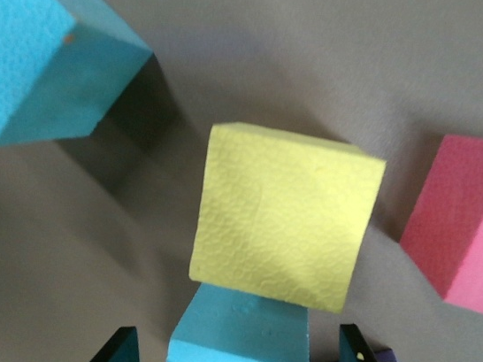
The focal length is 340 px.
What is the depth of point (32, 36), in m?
0.113
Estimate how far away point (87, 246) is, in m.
0.198
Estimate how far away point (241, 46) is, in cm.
16.2
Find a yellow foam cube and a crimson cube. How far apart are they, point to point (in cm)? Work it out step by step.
Yellow foam cube: at (282, 213), depth ~ 11.8 cm
Crimson cube: at (472, 230), depth ~ 12.2 cm
Difference across the image ~ 6.9 cm
Depth difference = 12.2 - 11.8 = 0.4 cm
Total distance = sqrt(difference across the image**2 + depth difference**2) = sqrt(6.9**2 + 0.4**2) = 6.9 cm
